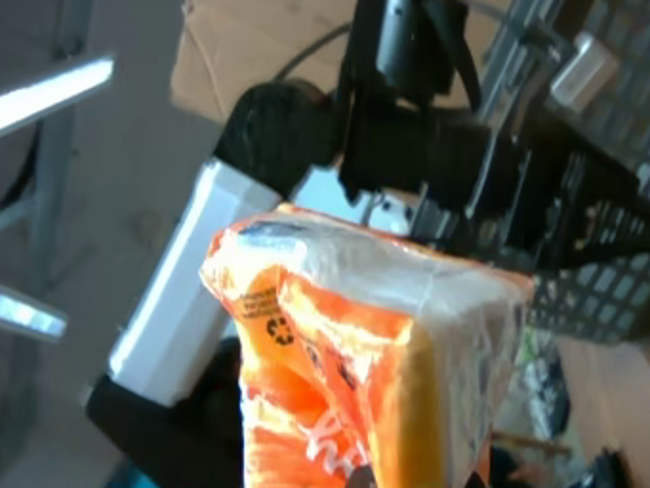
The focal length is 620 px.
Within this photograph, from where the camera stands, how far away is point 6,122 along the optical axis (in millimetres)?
3082

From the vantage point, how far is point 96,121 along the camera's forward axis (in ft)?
12.974

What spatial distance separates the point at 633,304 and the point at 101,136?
3.815 metres

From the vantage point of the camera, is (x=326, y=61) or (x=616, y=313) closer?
(x=616, y=313)

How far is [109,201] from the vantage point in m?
4.143

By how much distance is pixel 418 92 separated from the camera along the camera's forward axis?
37.8 centimetres

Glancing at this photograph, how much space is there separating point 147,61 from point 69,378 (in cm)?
228.7

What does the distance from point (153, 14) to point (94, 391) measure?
357.5 cm

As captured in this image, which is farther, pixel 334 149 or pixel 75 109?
pixel 75 109

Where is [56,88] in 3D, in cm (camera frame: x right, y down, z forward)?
(-127.4, -74.7, 327.4)

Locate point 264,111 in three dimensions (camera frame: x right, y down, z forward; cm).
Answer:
(-3.4, -7.9, 38.8)

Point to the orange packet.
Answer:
(357,391)

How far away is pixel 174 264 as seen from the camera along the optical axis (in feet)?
1.420

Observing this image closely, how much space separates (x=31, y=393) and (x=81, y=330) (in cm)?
66.8

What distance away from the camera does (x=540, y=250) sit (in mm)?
360

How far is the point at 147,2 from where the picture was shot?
3652 millimetres

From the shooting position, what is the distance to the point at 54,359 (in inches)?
180.05

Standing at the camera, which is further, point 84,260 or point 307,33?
point 84,260
